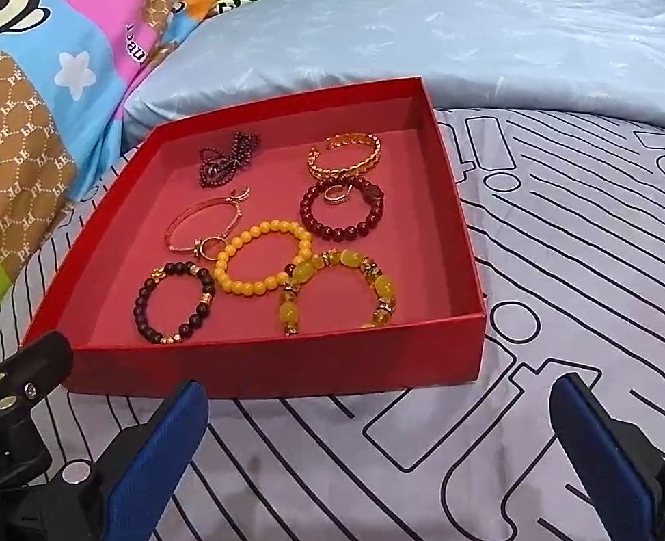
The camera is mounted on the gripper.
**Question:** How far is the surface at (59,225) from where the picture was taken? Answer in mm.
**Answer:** About 375 millimetres.

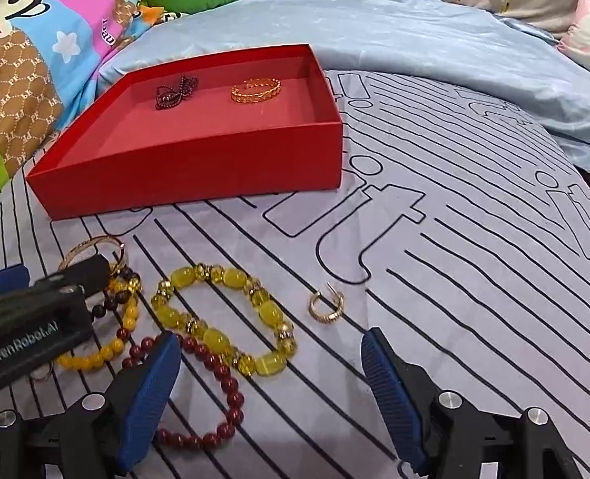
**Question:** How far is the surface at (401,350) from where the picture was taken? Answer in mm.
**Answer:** About 143 millimetres.

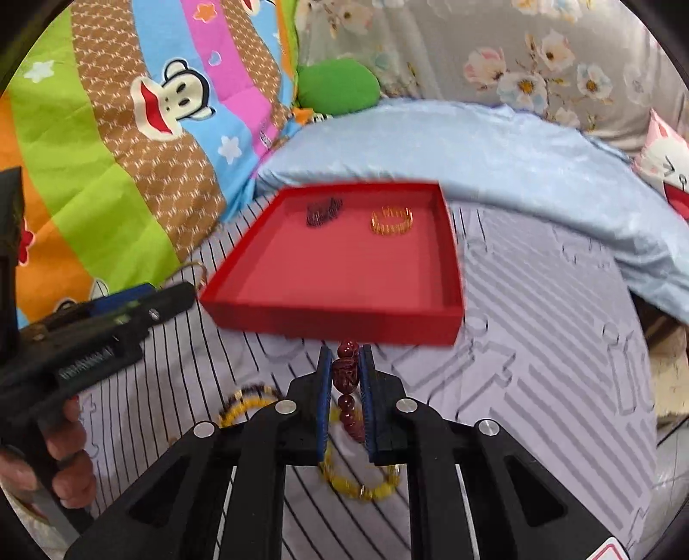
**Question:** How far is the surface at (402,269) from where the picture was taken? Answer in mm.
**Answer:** About 293 millimetres.

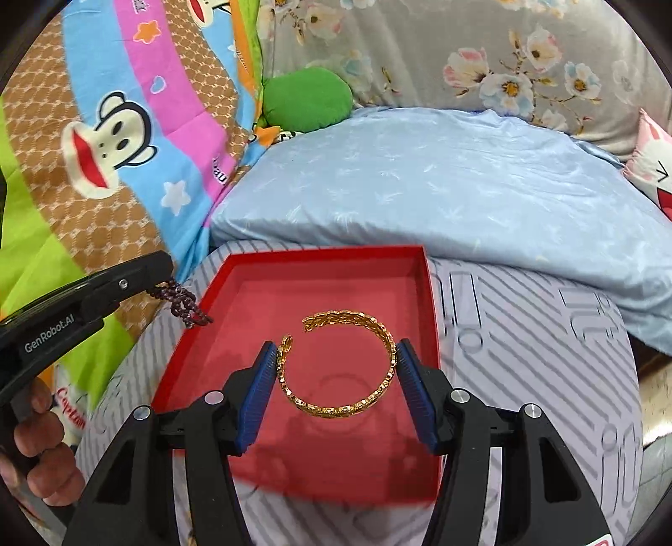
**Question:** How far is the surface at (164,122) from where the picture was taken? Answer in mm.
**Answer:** About 350 millimetres.

